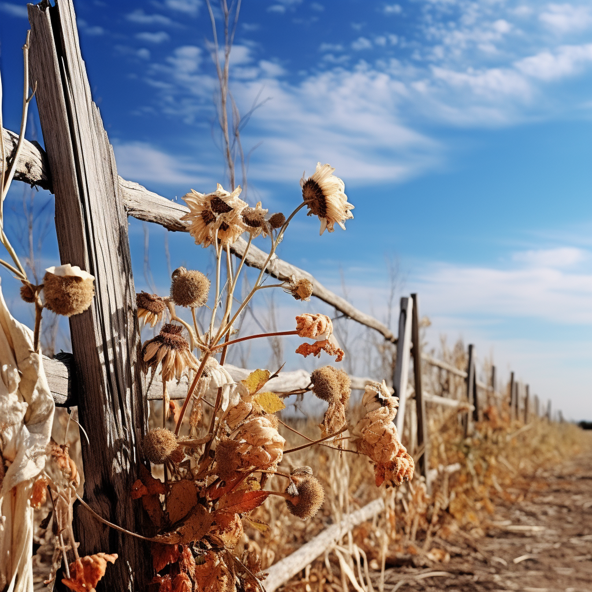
Is it the case that the pale dried blossom at x=383, y=436 lies farther from the camera than the seed pod at x=68, y=289? yes
distance camera the wilted sunflower head at x=326, y=198
(in inches) 33.8 inches
Let me check the distance from the spot at pixel x=11, y=483 to the wilted sunflower head at x=326, y=198. (in inches) 15.7 inches
Say whether the orange dried leaf at x=243, y=500 is located less than 15 inches from the camera that shot this. no
Which one is more distant from the lens: the spot at pixel x=11, y=483 or the spot at pixel x=395, y=455? the spot at pixel x=395, y=455
Can you tell how far the dried leaf at x=189, y=527 is from the camera? (in inches) 31.2 inches
How far is the dried leaf at x=189, y=527 away from the seed pod at x=68, y=289? (in inches) 10.7 inches
How far does the camera sit from the spot at pixel x=148, y=488? (in inches) 32.0 inches
